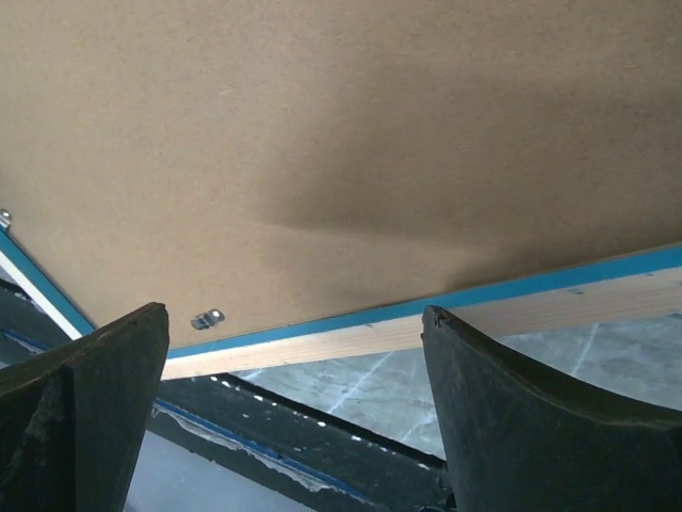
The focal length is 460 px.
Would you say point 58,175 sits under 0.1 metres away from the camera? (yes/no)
no

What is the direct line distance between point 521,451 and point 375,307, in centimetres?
About 10.2 centimetres, straight-line.

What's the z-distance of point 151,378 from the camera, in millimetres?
Point 151,378 sits about 131 millimetres away.

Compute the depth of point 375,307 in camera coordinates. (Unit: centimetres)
That's 18.0 centimetres.

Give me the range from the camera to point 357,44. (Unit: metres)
0.123 metres, roughly.

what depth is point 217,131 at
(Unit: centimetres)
It's about 15.8 centimetres away.

